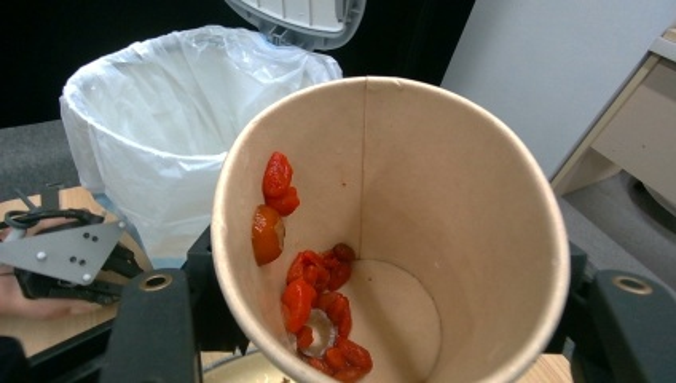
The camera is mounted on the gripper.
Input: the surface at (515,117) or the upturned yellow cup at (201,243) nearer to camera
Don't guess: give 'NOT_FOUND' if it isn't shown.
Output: NOT_FOUND
Input: Which of these is closer to the viewer: the surface at (86,82) or the paper cup at (445,222)? Don't guess: give 'NOT_FOUND' if it isn't shown.
Output: The paper cup at (445,222).
